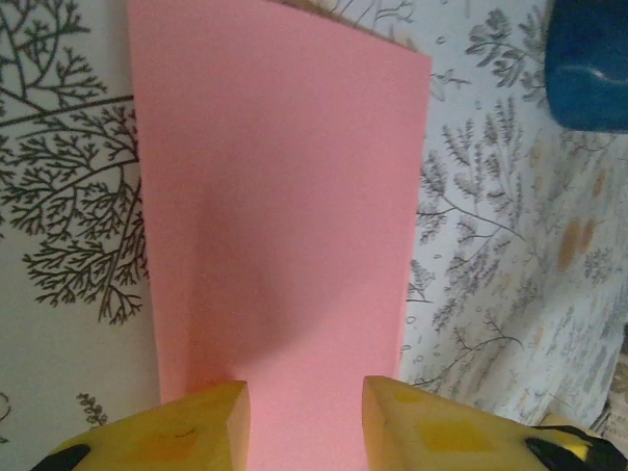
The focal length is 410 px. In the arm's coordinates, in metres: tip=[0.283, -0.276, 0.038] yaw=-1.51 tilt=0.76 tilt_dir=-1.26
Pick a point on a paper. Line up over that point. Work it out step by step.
Paper: at (276, 208)
Where the gripper would land: (252, 362)
Gap right in the picture ≈ 0.009 m
Gap up in the picture ≈ 0.040 m
Picture right, in the arm's axes = (cos(yaw), sin(yaw)) = (cos(-1.51), sin(-1.51)) = (0.061, -0.998)
Picture up, in the arm's axes = (-sin(yaw), cos(yaw)) = (0.998, 0.061)
Move = gap right × picture right + gap up × picture up = 0.009 × (0.061, -0.998) + 0.040 × (0.998, 0.061) = (0.040, -0.007) m
Target = tip + move = (0.283, -0.276) + (0.040, -0.007) = (0.323, -0.283) m
Distance to move = √(0.040² + (-0.007)²) = 0.041 m
Already lined up (within 0.02 m)? 0.041 ≥ 0.02, so no
